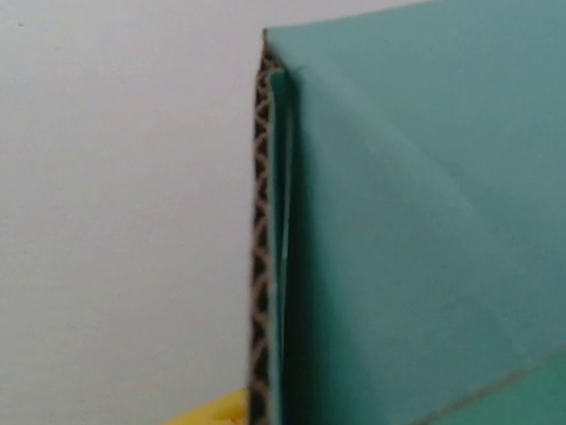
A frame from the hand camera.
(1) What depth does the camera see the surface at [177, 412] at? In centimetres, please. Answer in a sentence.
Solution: The surface at [177, 412] sits about 13.2cm away.
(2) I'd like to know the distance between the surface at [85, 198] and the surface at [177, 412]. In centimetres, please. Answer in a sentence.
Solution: It's about 6.1cm.
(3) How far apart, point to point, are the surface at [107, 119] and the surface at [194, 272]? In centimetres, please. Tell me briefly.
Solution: Estimated: 4.9cm.
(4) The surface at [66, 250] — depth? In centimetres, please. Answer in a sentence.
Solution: It's roughly 13.4cm from the lens.
